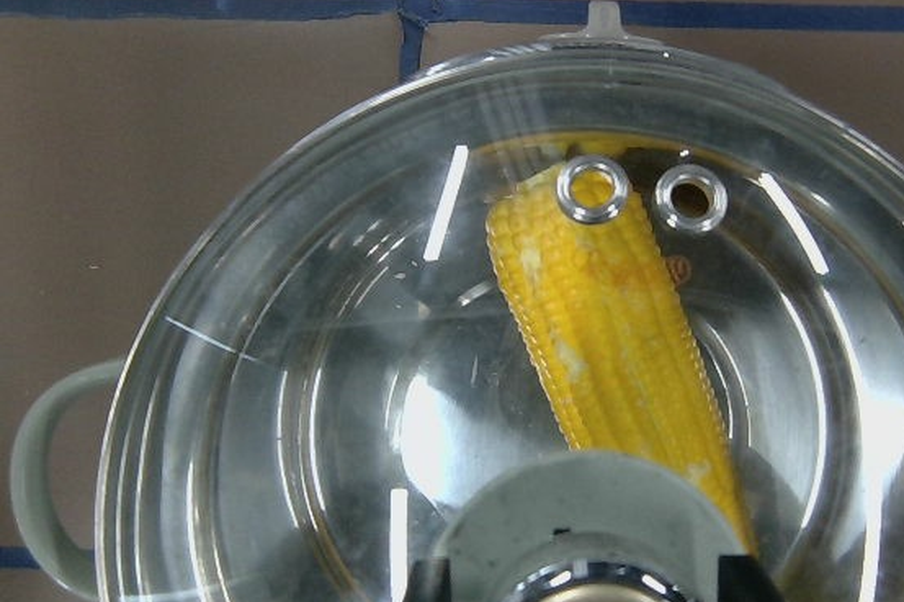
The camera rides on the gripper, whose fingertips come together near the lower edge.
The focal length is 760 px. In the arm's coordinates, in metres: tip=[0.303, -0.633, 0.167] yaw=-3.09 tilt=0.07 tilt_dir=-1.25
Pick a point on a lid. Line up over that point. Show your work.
Lid: at (332, 380)
Going straight down, the gripper lands at: (582, 596)
Offset right in the image ≈ -0.080 m
Offset up in the image ≈ 0.035 m
Image right, in the arm's axes = (cos(yaw), sin(yaw)) = (cos(-3.09), sin(-3.09)) = (-0.999, -0.052)
Image up, in the arm's axes = (-sin(yaw), cos(yaw)) = (0.052, -0.999)
Move = offset right * image right + offset up * image up = -0.080 * (-0.999, -0.052) + 0.035 * (0.052, -0.999) = (0.082, -0.031) m
Target = tip + move = (0.303, -0.633) + (0.082, -0.031) = (0.385, -0.664) m
Distance to move = sqrt(0.082^2 + (-0.031)^2) = 0.088 m
Lined up before the move (within 0.02 m)? 0.088 >= 0.02, so no
